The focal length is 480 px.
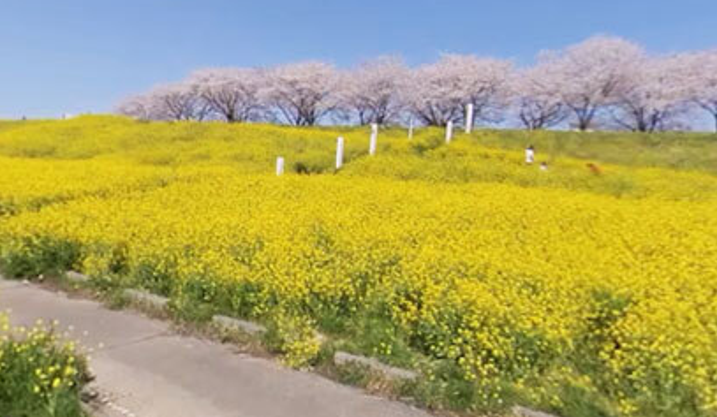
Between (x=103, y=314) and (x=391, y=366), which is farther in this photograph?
(x=103, y=314)

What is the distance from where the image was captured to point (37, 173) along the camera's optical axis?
1264cm

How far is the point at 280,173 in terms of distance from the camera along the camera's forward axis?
13.2 m

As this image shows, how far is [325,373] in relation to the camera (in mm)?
3993

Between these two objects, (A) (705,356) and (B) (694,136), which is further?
(B) (694,136)

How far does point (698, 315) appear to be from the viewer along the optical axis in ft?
13.8

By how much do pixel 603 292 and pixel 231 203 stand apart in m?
6.47

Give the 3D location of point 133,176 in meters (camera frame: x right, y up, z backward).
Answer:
(-6.12, 0.87, -12.47)

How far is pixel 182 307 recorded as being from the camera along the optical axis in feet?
16.4

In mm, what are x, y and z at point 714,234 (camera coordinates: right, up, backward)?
(4893, -350, -6913)

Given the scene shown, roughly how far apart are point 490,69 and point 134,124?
35.2 m

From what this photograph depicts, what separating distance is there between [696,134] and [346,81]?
1378 inches

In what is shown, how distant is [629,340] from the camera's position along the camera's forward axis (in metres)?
3.89

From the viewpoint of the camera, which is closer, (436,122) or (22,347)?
(22,347)

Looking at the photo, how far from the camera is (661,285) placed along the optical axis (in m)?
4.76

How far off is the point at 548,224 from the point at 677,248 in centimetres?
171

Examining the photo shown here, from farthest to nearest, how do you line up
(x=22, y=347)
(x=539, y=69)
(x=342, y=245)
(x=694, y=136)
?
(x=539, y=69), (x=694, y=136), (x=342, y=245), (x=22, y=347)

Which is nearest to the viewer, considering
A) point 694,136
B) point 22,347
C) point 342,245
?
point 22,347

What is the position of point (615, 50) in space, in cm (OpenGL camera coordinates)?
(2328, 1451, -4422)

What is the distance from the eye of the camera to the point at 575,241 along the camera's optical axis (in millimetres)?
6476

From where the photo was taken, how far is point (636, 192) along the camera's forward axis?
484 inches

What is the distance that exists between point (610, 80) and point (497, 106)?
1092 centimetres

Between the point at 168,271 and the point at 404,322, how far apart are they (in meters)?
3.03
